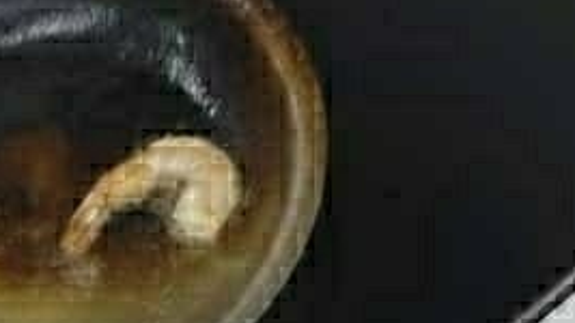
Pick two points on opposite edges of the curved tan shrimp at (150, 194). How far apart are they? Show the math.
True size ≈ 5.3 cm
Edge pixels: (81, 202), (240, 184)
Apparent size = √((240 - 81)² + (202 - 184)²) = 160 px
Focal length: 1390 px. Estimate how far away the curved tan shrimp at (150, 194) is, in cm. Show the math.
Depth = focal length · true size / apparent size = 1390 · 5.3 / 160 = 46.0 cm
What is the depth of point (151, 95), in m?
0.464
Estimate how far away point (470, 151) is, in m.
0.461
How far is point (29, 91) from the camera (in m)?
0.465
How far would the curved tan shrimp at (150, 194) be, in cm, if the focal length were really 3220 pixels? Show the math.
Depth = focal length · true size / apparent size = 3220 · 5.3 / 160 = 106.7 cm
